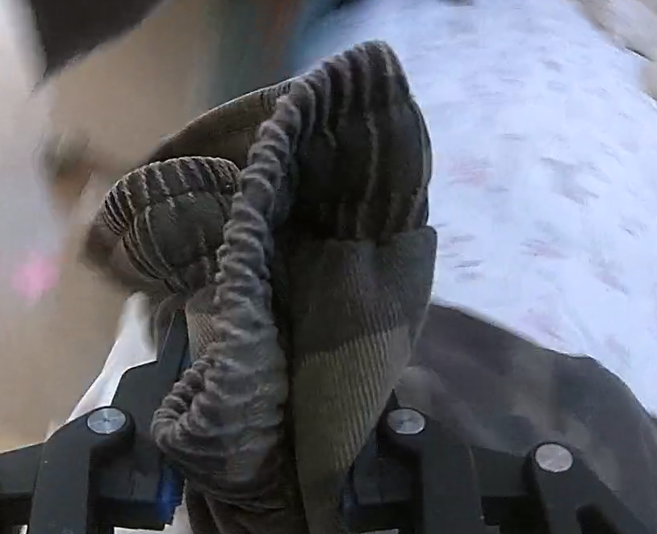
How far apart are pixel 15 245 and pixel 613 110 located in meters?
0.971

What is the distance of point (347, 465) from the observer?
7.8 centimetres

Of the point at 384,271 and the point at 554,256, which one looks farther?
the point at 554,256

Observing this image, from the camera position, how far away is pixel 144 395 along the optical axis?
8.6 cm

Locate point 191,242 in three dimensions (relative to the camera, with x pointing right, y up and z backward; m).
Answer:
(-0.032, 0.006, -0.114)

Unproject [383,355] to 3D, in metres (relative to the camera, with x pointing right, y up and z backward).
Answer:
(0.010, -0.015, -0.085)

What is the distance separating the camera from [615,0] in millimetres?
1024

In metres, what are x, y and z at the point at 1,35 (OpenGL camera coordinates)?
(-0.876, 0.612, -1.028)

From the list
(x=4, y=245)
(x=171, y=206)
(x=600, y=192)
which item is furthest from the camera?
(x=4, y=245)

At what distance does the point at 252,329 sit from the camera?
80mm

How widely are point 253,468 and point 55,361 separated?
66.9 centimetres

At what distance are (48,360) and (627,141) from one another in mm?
862

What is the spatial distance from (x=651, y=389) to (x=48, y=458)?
0.392 meters

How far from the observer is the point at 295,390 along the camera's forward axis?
0.084 metres

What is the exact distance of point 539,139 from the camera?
1.557ft

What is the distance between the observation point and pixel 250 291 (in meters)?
0.081

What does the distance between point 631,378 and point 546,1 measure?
100.7 cm

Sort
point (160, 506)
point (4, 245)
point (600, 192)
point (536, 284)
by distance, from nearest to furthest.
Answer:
1. point (160, 506)
2. point (536, 284)
3. point (600, 192)
4. point (4, 245)

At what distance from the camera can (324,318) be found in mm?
88

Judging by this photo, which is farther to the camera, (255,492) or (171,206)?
(171,206)

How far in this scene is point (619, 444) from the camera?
0.226m

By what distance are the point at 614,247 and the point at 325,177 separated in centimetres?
41.3
